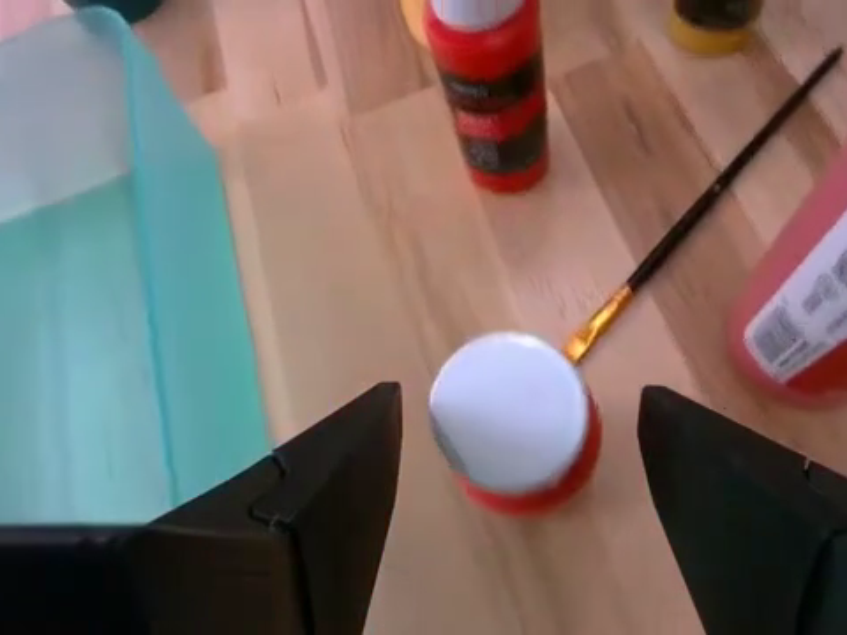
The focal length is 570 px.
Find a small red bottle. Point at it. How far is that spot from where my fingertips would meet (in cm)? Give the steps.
Where the fingertips would meet: at (526, 422), depth: about 11.0 cm
Small red bottle: at (514, 424), depth: about 9.3 cm
Ahead = object depth - fingertip depth = 9.3 - 11.0 = -1.7 cm
Right of the fingertips: about -0.3 cm
Down from the fingertips: about -0.2 cm
Total distance = sqrt(ahead^2 + right^2 + down^2) = sqrt((-1.7)^2 + (-0.3)^2 + (-0.2)^2) = 1.7 cm
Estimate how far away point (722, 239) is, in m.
0.203
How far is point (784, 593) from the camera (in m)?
0.065
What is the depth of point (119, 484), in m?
0.207
